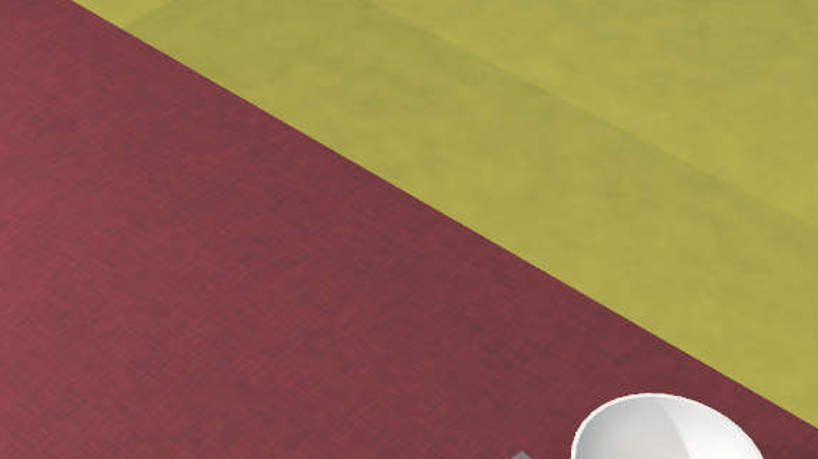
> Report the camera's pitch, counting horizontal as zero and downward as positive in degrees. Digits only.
43
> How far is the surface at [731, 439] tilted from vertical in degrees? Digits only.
26
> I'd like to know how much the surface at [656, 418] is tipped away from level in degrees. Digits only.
57
